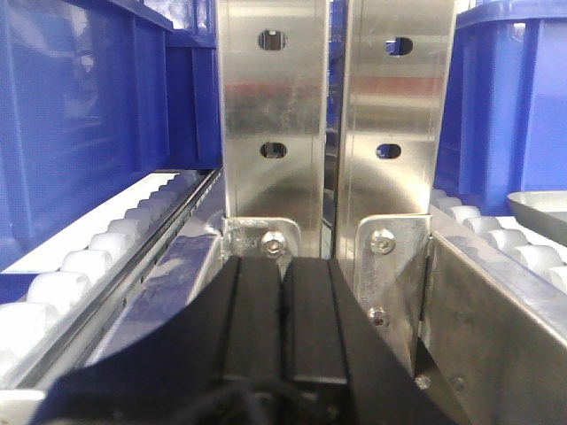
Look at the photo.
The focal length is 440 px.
Please tell me the depth of the point at column 30, row 122 as seen from the camera.
=> 0.254 m
From the camera, how far is the point at column 104, row 121?
=> 0.367 m
i need the depth for the point at column 520, row 50
=> 0.339 m
Could you estimate how far the point at column 307, row 74 is from the camera?
=> 0.200 m
the depth at the point at column 285, row 346?
=> 0.080 m
